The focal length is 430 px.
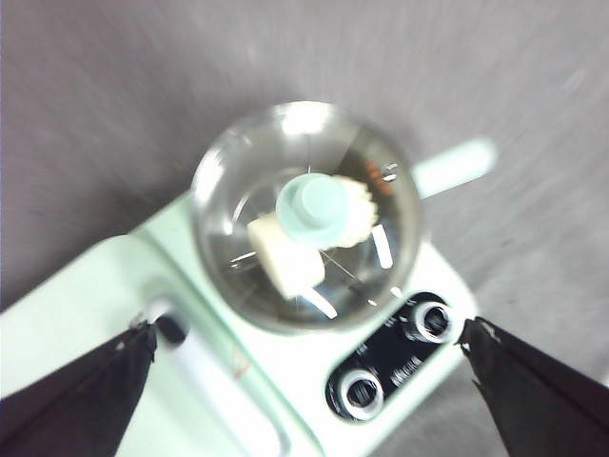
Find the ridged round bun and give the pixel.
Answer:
(354, 212)

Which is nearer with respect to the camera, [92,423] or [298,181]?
[92,423]

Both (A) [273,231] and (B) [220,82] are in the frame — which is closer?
(A) [273,231]

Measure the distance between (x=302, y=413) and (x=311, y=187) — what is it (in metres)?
0.196

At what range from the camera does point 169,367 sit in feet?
0.988

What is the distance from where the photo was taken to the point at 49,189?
1.311 feet

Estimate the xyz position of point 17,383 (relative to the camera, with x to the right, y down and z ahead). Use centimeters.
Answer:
(-19.7, 10.4, 29.0)

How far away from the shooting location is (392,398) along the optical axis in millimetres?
350

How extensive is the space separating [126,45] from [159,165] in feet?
0.426

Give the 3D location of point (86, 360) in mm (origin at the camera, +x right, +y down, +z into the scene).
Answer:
(-51, 29, 97)

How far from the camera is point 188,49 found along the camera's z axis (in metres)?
0.444

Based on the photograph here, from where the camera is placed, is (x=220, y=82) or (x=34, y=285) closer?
(x=34, y=285)

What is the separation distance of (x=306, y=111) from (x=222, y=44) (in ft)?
0.715

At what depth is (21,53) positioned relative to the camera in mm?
419

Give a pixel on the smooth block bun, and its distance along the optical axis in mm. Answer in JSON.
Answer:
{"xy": [284, 258], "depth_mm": 290}

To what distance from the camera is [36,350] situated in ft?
0.969

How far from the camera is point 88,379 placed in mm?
91

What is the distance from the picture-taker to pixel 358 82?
468 millimetres

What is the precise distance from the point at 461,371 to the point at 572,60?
387 millimetres
